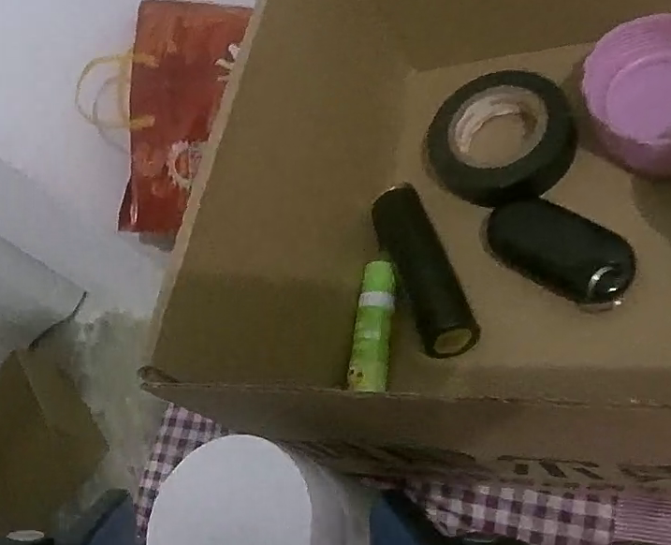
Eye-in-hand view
How far apart, point to point, are pixel <90, 459> and the open brown cardboard box at <261, 149>? Round it.
85 centimetres

How far apart, point to point, are pixel <43, 109> and pixel <24, 71>? Round it.
5 centimetres

How far apart, point to point, are pixel <386, 56> and pixel <609, 228>? Round it.
14 centimetres

How far apart, point to point, are pixel <487, 168> and pixel <289, 34>? Round it.
9 centimetres

camera to the open brown cardboard box at <261, 149> distance pls
Round it.
24 centimetres

